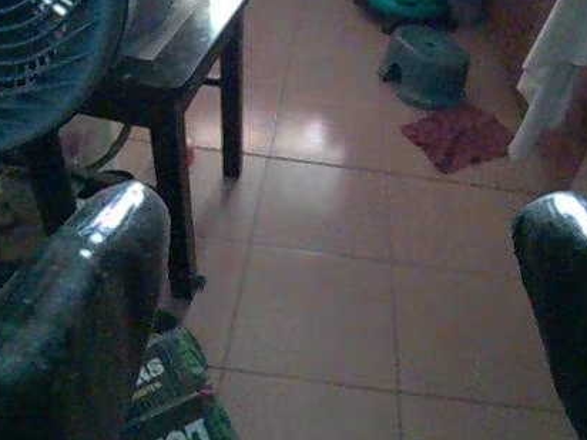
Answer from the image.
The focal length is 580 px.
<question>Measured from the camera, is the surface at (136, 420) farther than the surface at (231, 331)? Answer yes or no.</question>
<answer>No.</answer>
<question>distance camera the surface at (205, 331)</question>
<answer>About 91.1 cm.</answer>
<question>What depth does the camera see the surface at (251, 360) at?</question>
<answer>The depth is 88.2 cm.</answer>
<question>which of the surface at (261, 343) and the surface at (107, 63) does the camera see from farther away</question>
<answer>The more distant is the surface at (261, 343).</answer>
